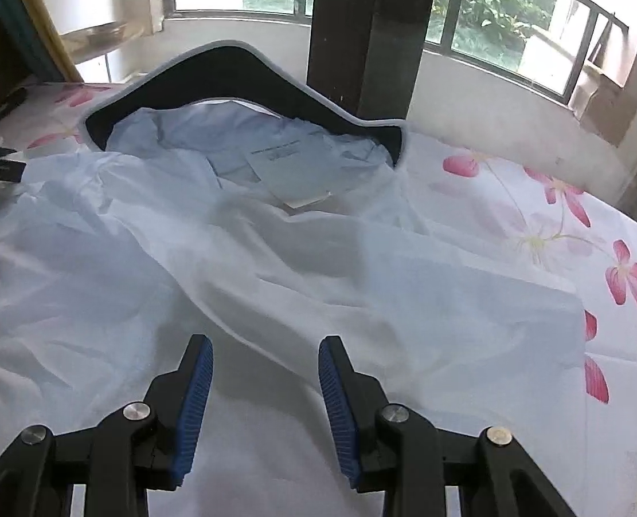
range to the spot at (42,318): 170 mm
nearest to cam (the spot at (48,332)|the spot at (560,183)): the spot at (48,332)
depth reading for the spot at (481,143): 1630 mm
viewer distance to the spot at (170,24): 1432 mm
the spot at (124,449) z distance from camera: 58 mm
